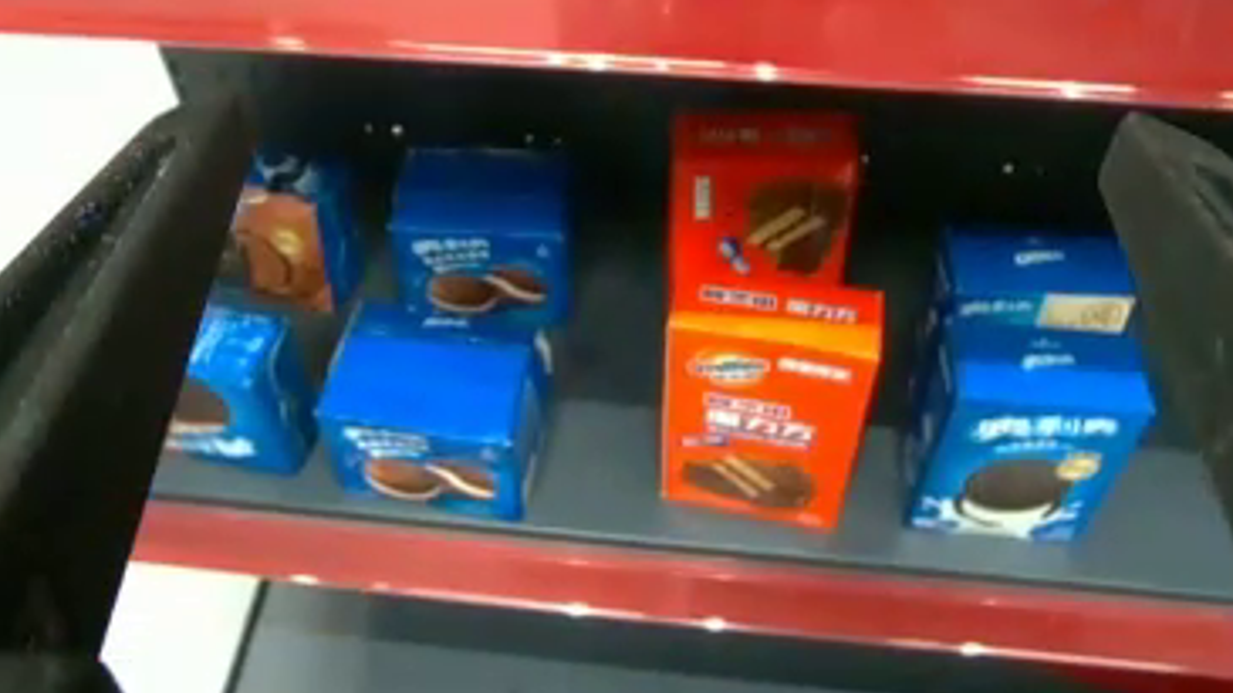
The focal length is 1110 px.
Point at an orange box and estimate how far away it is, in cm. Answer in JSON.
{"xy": [771, 346], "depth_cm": 61.4}
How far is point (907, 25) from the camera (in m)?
0.34
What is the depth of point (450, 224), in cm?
71.9
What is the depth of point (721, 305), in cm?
62.7
